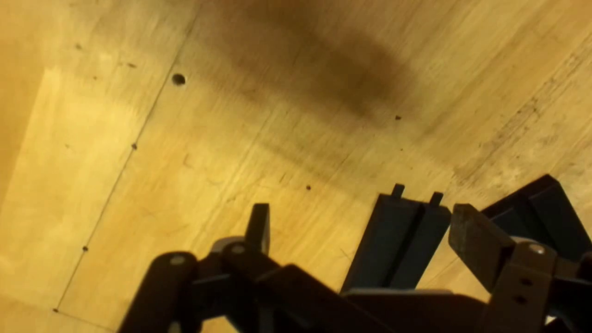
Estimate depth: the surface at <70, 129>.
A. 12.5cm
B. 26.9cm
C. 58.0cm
B
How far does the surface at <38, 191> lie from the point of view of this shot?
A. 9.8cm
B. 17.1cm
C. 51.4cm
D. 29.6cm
D
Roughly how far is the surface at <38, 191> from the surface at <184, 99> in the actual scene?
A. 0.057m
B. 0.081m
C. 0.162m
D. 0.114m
C
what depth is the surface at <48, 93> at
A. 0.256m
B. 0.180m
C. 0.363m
A
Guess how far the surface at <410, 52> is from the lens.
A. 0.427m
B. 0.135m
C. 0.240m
C
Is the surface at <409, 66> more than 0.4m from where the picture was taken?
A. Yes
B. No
B
